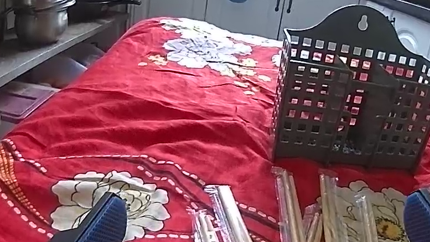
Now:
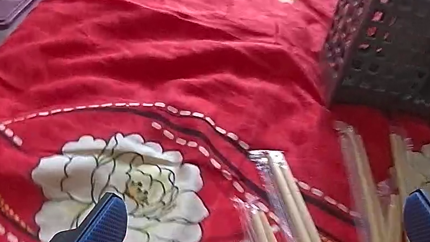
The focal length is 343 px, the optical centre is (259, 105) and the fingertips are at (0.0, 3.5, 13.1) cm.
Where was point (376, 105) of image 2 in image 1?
[312, 158]
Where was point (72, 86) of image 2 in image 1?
[82, 144]
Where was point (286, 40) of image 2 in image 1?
[242, 118]
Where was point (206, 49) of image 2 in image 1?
[181, 124]
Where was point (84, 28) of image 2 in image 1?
[93, 109]
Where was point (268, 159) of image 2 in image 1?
[217, 190]
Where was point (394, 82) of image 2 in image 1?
[321, 137]
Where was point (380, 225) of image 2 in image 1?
[299, 231]
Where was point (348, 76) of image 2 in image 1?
[283, 135]
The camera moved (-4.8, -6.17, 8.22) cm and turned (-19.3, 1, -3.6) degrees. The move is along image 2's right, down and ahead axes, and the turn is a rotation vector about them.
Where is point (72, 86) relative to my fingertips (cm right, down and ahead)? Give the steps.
Match in image 1: (82, 144)
Lens distortion: too large to triangulate
Estimated depth ≈ 21.5 cm
Right of the camera ≈ -13.2 cm
Down from the camera ≈ -1.3 cm
From the fingertips = (right, down, depth) − fingertips = (-13.2, -1.3, 21.5) − (0.0, 3.5, 13.1) = (-13.2, -4.8, 8.4) cm
Between the fingers? no
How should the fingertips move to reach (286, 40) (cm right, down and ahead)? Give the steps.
Match in image 1: (242, 118)
Lens distortion: small
Without the rotation = (242, 118) rotated by (19.3, -1, 3.6) degrees = (238, -2)
Shift in x = 238 − 286 = -48 px
Pixels from centre = 238 − 259 = -21 px
Depth = (focal length × move right − pixels from centre × move ahead) ÷ shift = (343 × (-4.8) − (-21) × 8.22) ÷ (-48) = (-1646.4 − (-172.62)) ÷ (-48) = -1473.78 ÷ (-48) = 30.7 cm
Right of the camera = (x − centre x) × depth ÷ focal length = (286 − 259) × 30.7 ÷ 343 = 2.4 cm
Down from the camera = (y − centre y) × depth ÷ focal length = (40 − 105) × 30.7 ÷ 343 = -5.8 cm
From the fingertips = (right, down, depth) − fingertips = (2.4, -5.8, 30.7) − (0.0, 3.5, 13.1) = (2.4, -9.3, 17.6) cm
Between the fingers? no
